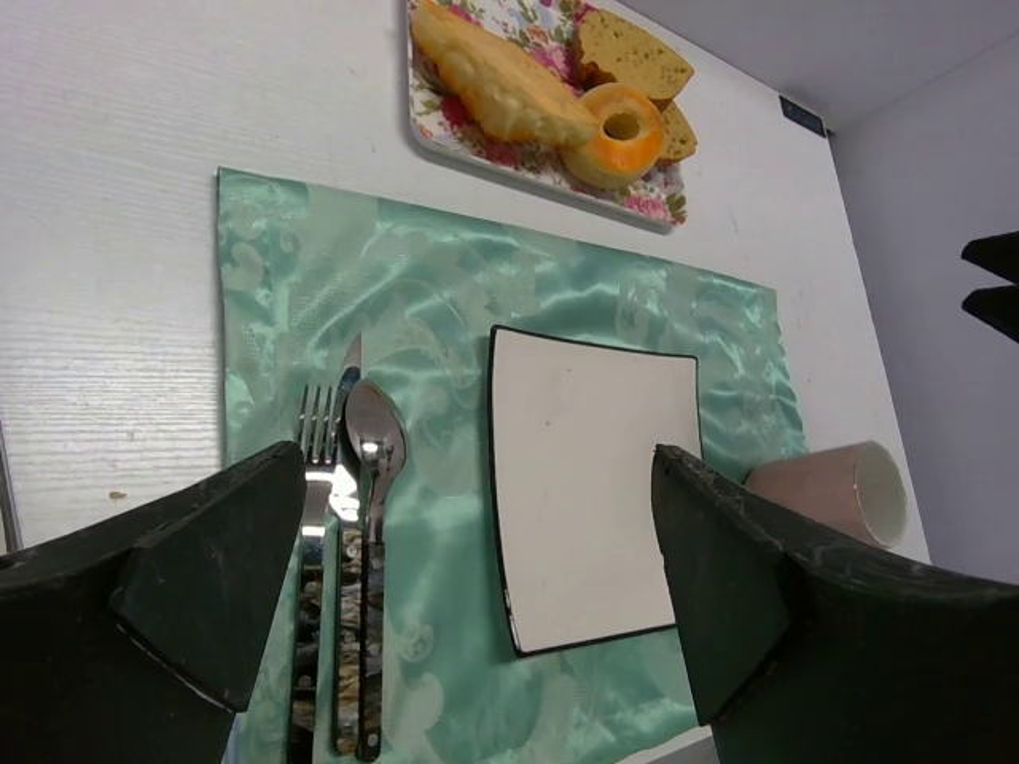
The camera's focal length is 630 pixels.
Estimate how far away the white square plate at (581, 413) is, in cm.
45.6
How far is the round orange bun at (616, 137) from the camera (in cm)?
55.2
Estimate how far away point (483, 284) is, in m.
0.450
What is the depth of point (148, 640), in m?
0.085
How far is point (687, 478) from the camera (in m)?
0.121
